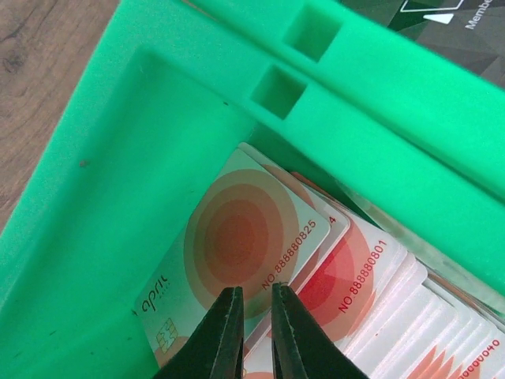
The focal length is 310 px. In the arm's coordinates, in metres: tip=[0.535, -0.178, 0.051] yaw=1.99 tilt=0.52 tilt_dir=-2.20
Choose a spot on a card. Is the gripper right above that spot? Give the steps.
Card: at (251, 233)
Spot straight below the gripper: (257, 304)
Error right in the picture ≈ -0.004 m
Error up in the picture ≈ 0.021 m
Picture right, in the arm's axes = (cos(yaw), sin(yaw)) = (cos(1.99), sin(1.99)) = (-0.407, 0.913)
Picture up, in the arm's axes = (-sin(yaw), cos(yaw)) = (-0.913, -0.407)
Move = error right * picture right + error up * picture up = -0.004 * (-0.407, 0.913) + 0.021 * (-0.913, -0.407) = (-0.018, -0.012) m
New position = tip + move = (0.535, -0.178) + (-0.018, -0.012) = (0.517, -0.190) m
Distance to move = sqrt((-0.018)^2 + (-0.012)^2) = 0.022 m
Lined up (within 0.02 m)? 0.022 >= 0.02, so no
